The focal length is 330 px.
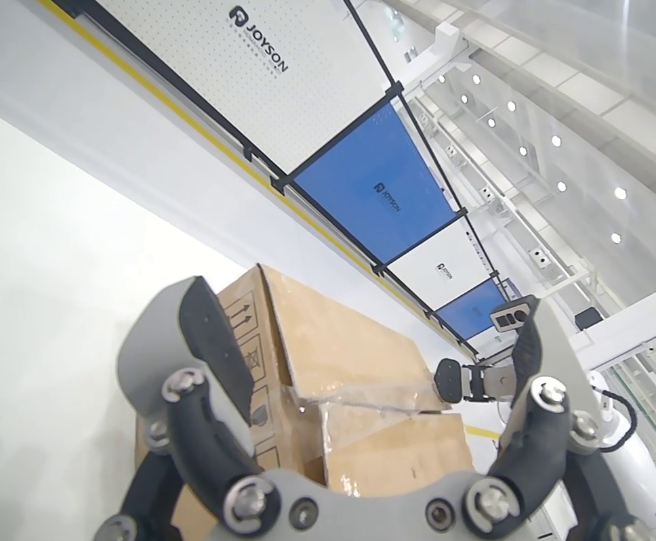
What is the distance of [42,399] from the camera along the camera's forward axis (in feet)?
0.81

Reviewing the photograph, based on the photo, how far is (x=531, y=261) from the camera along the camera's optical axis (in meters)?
6.15

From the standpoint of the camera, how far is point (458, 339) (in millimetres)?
4774

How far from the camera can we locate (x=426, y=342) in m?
3.58

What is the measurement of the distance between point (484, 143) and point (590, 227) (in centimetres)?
288.1

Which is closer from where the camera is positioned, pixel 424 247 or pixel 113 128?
pixel 113 128

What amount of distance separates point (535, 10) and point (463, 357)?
594.6 cm

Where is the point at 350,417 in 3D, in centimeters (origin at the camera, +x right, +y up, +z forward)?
(1.5, -10.3, 22.0)

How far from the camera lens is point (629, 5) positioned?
3561mm

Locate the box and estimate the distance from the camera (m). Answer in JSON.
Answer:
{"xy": [352, 349], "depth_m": 0.300}

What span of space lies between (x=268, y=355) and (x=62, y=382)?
17.5 centimetres

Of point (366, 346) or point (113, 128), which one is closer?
point (366, 346)

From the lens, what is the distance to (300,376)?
212 millimetres

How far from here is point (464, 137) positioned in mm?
7047

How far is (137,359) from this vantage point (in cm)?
8.7

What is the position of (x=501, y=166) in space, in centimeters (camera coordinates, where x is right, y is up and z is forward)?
(376.6, 227.8, 668.6)

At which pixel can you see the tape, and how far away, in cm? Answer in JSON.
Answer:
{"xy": [369, 402], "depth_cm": 25.1}

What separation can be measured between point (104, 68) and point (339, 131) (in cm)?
138.1

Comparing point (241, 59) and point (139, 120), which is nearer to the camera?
point (139, 120)
